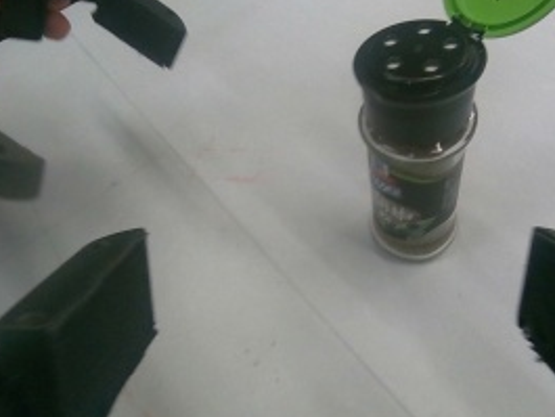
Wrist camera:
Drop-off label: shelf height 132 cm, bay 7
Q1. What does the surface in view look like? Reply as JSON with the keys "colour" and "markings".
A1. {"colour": "white or pale grey", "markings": "a thin straight line and a few faint smudges"}

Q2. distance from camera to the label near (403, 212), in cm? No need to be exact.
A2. 19 centimeters

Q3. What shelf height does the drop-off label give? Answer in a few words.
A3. 132 cm

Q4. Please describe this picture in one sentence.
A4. A clear spice jar with a black top and an open green lid stands on a pale surface, with dark gripper parts at the edges and some fingertips at the top left.

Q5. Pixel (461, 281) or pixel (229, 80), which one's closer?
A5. pixel (461, 281)

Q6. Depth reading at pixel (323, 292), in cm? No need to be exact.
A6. 22 centimeters

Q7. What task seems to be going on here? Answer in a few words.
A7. Possibly reaching for a spice jar

